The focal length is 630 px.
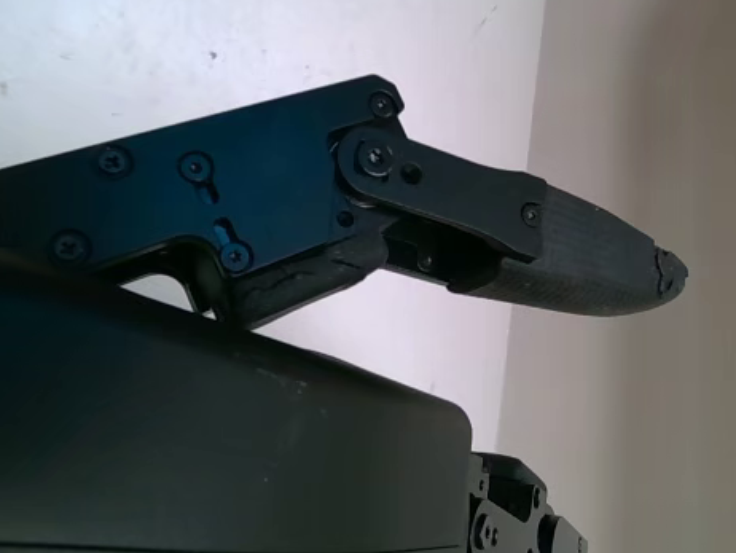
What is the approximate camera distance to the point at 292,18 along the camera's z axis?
1.041ft

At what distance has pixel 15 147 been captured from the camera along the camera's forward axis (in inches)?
7.63

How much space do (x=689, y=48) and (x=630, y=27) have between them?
3.31 inches

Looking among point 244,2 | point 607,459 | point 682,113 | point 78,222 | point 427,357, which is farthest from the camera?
point 682,113

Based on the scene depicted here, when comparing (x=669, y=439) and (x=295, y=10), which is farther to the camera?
(x=669, y=439)

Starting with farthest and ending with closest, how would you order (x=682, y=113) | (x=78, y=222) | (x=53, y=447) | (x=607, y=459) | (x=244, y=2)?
(x=682, y=113), (x=607, y=459), (x=244, y=2), (x=78, y=222), (x=53, y=447)

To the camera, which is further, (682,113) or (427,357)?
(682,113)

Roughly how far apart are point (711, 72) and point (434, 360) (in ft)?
2.028

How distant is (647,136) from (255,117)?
785 millimetres

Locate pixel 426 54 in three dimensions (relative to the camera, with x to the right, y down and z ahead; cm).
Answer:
(4.5, -16.9, 47.1)

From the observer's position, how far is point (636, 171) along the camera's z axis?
74.5 cm

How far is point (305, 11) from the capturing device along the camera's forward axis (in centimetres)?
32.7

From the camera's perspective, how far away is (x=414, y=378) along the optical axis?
1.428 feet

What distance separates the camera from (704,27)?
0.815 meters

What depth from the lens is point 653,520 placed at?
589 mm

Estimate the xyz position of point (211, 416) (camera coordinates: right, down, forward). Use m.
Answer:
(-0.015, 0.014, 0.063)

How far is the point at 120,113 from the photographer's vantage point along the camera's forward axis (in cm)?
22.7

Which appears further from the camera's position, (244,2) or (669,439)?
(669,439)

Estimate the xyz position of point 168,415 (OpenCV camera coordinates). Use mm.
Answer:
(-19, 13, 61)

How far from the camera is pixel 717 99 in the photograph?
0.772 meters

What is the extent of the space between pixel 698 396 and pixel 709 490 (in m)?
0.093

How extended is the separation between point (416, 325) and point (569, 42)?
1.885ft

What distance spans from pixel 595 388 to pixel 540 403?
6.1 cm
